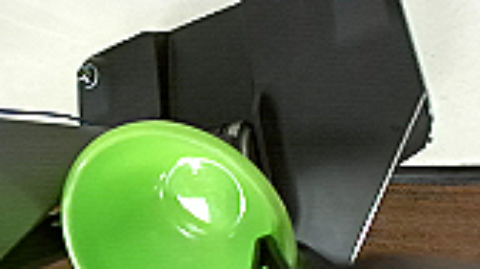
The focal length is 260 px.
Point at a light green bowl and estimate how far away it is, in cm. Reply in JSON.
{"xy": [172, 207], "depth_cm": 17.6}
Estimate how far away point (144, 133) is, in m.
0.125
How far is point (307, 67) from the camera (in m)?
0.391
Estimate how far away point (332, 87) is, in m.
0.376
